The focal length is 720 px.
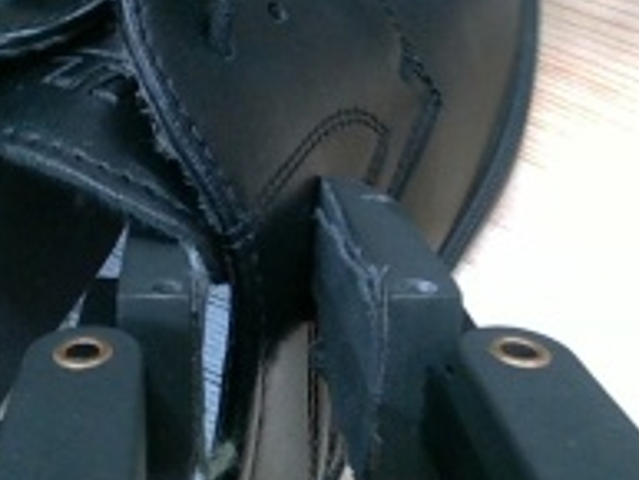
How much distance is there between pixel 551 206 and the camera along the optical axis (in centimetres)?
18.2

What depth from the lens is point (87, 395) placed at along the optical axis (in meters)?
0.064

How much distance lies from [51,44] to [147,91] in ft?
0.056

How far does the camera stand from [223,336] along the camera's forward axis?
0.083 metres

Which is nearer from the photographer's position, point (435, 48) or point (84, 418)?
point (84, 418)

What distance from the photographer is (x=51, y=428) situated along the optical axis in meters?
0.060

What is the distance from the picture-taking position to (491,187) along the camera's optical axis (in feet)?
0.600

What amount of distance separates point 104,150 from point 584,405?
0.056m

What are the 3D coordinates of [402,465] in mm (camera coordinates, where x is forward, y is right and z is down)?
(80, 8, 24)

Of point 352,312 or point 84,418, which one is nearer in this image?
point 84,418

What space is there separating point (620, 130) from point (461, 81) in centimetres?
4.9

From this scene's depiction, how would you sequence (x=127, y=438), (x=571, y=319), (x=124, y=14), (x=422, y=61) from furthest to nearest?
(x=571, y=319)
(x=422, y=61)
(x=124, y=14)
(x=127, y=438)

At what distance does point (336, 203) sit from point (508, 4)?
0.106 metres

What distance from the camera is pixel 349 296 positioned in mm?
84

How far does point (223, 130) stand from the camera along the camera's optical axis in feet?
0.281

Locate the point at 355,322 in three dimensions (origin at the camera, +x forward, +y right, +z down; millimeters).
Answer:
(83, 4, 9)

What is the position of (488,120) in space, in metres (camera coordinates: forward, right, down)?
(0.178, 0.039, -0.028)

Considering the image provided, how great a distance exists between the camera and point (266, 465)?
0.302ft

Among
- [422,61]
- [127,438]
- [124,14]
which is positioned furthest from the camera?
[422,61]

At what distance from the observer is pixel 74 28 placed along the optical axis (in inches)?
3.40

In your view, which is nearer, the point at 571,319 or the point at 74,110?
the point at 74,110

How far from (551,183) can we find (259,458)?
0.395 feet

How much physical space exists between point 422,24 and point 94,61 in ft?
0.245
